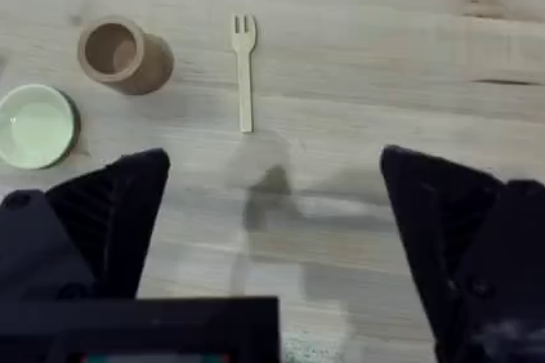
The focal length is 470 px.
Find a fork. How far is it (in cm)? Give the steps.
Pixel: (244, 23)
Opposite edges: (243, 16), (243, 131)
Apparent span = 131 - 16 = 115 px
Actual span ≈ 11.0 cm
Distance from the camera = focal length * actual span / apparent span = 470 * 11.0 / 115 = 45.0 cm
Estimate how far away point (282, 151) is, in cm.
42.8
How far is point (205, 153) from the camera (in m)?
0.432
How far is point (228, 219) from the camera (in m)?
0.424
